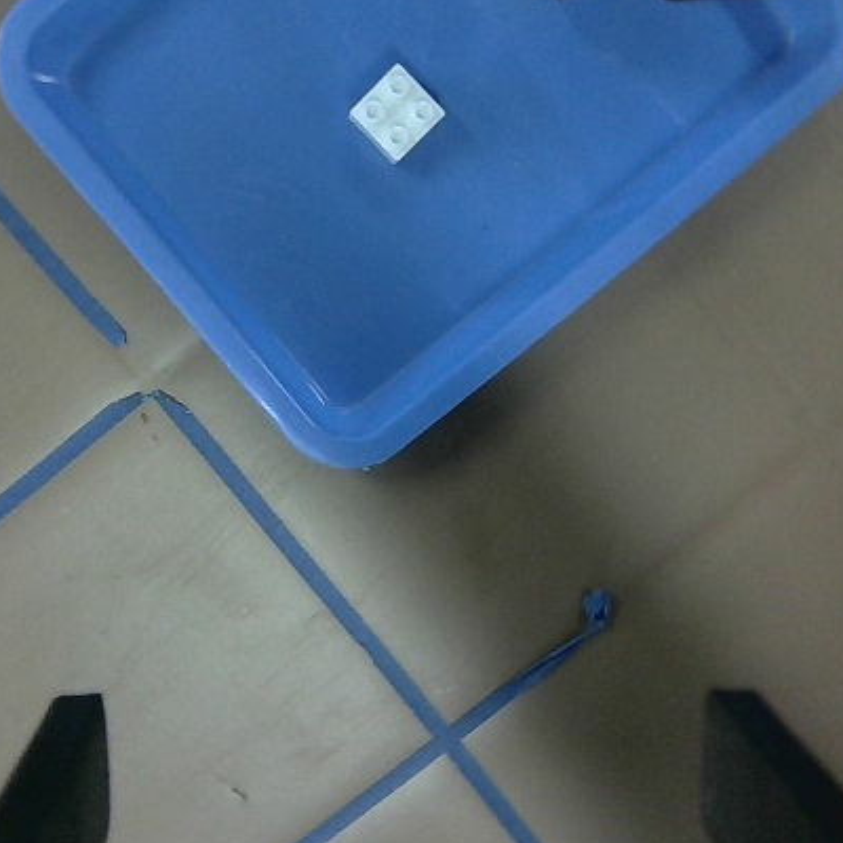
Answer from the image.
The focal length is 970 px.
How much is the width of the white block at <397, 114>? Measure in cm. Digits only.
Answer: 3.4
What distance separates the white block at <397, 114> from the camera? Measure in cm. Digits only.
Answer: 45.7
